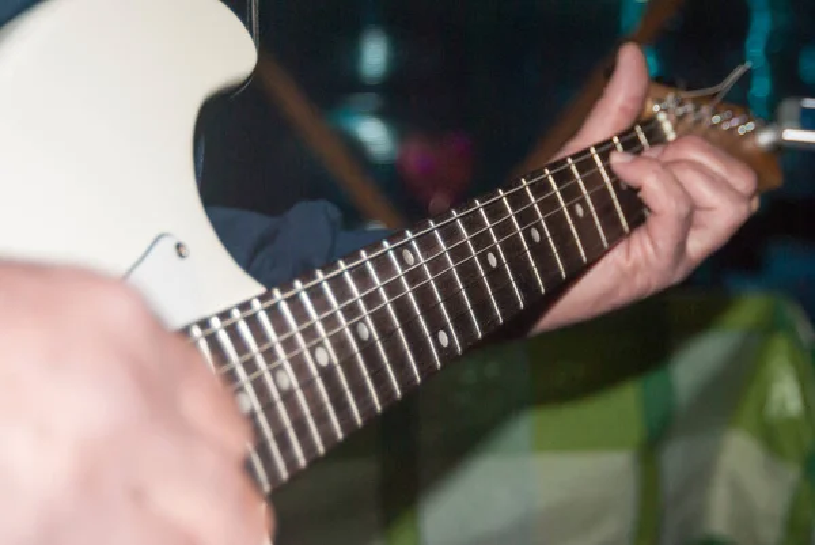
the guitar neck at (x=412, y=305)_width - 5.3 centimetres
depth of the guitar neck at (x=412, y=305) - 47.5 centimetres
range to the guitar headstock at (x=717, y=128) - 62.2 centimetres
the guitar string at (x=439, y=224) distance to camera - 49.5 centimetres
